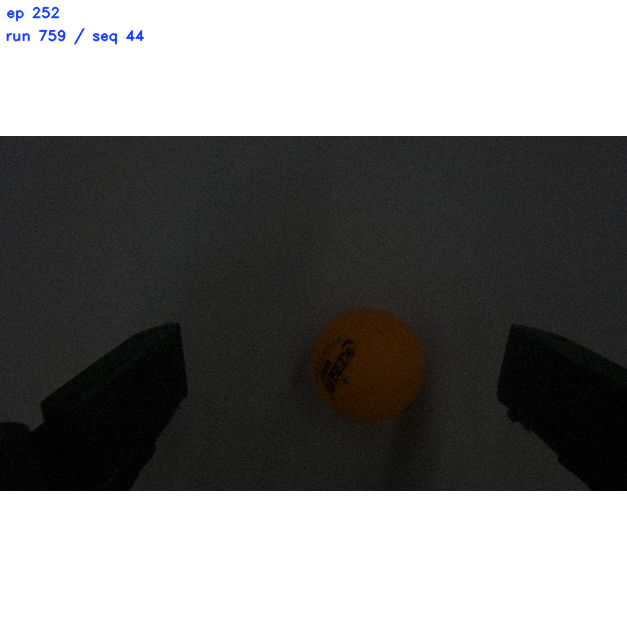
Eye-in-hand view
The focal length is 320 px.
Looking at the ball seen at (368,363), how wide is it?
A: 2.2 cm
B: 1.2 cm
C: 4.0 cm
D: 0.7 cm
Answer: C
